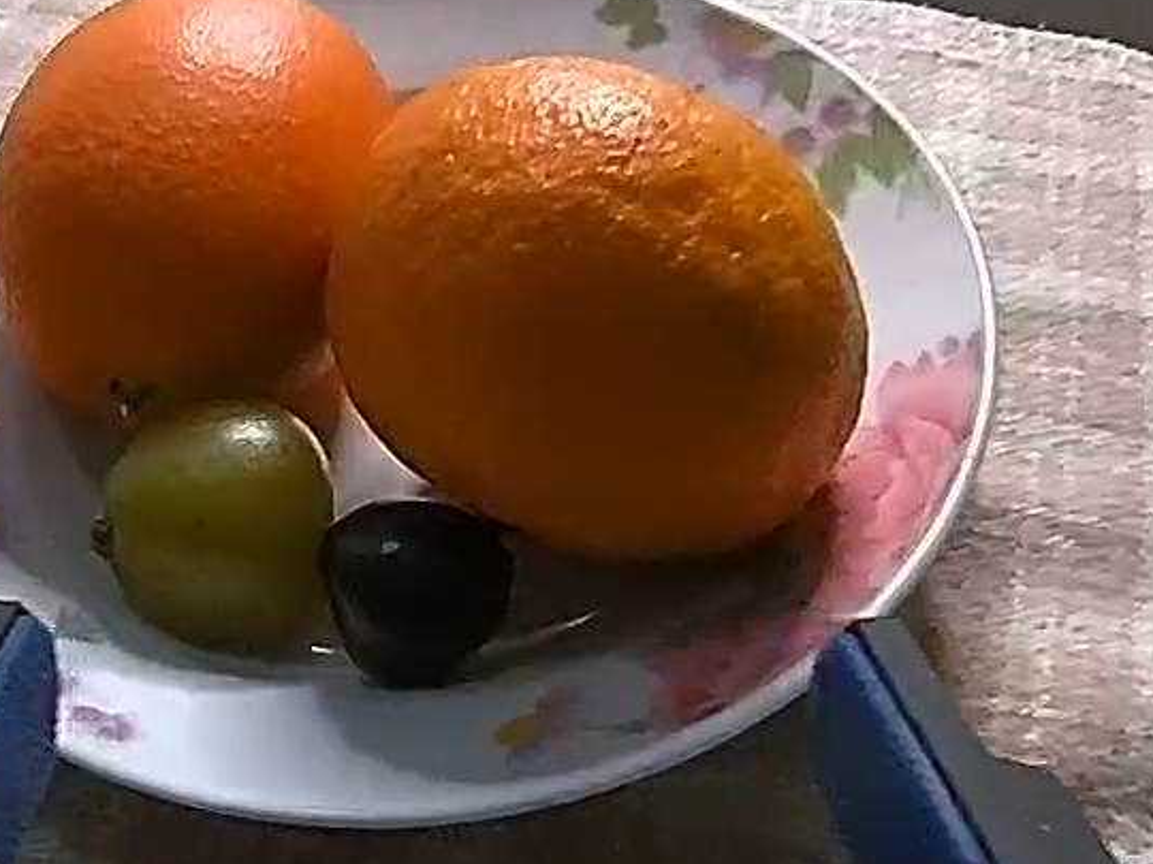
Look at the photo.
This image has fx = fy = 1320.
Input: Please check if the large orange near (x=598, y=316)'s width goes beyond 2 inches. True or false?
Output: True
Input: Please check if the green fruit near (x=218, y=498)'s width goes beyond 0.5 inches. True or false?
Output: True
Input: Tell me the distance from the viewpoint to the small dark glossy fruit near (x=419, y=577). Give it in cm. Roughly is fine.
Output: Approximately 17 centimetres
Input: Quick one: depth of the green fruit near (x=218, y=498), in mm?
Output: Approximately 173 millimetres
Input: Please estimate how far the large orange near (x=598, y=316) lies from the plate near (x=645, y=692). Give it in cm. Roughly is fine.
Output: Approximately 5 centimetres
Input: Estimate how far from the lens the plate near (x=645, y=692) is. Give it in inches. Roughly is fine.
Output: Approximately 6 inches
